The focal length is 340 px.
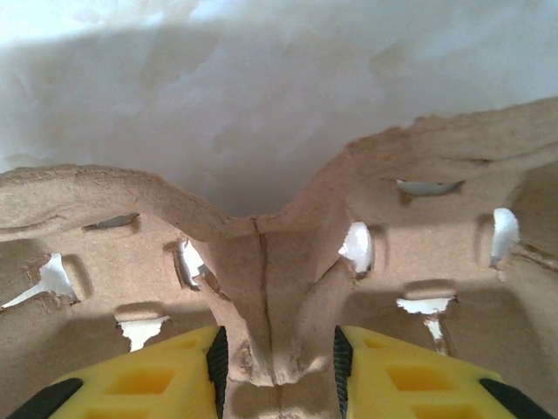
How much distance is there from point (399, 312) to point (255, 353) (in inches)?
2.21

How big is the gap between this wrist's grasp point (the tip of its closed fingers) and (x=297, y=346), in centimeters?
0.9

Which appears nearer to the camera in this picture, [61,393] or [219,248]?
[61,393]

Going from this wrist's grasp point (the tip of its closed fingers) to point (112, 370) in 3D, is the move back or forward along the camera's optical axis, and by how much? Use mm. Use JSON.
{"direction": "back", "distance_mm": 26}

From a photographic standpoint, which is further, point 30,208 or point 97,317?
point 97,317

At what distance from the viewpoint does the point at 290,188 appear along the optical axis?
0.117 meters

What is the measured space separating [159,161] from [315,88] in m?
0.056

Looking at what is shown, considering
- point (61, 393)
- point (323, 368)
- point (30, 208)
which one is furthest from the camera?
point (323, 368)

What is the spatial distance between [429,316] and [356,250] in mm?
36

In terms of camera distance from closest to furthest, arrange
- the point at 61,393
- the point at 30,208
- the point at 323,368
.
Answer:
the point at 61,393 → the point at 30,208 → the point at 323,368

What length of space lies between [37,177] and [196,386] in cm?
6.3

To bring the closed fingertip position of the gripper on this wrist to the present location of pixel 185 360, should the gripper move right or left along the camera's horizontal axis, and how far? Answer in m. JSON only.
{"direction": "left", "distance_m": 0.020}

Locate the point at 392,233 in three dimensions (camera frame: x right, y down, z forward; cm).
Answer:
(3.7, 0.7, 11.2)

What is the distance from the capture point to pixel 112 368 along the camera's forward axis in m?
0.068

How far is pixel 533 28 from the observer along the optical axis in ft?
0.321

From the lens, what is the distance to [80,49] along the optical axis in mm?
102

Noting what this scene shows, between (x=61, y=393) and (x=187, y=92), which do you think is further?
(x=187, y=92)

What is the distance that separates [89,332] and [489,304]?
144 millimetres

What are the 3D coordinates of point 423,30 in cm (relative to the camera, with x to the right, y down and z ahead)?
(4.2, -5.3, 9.9)

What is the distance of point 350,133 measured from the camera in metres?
0.110

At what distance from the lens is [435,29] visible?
0.098 meters

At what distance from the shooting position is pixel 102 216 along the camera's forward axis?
9.9cm

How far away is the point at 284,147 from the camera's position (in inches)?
4.41

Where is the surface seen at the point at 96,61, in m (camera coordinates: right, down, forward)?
(-0.055, -0.046, 0.103)

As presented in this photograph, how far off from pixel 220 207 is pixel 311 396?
6.8cm

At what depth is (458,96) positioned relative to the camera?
0.105 meters

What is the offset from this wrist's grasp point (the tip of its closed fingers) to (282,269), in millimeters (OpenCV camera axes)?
(0, -20, 1)
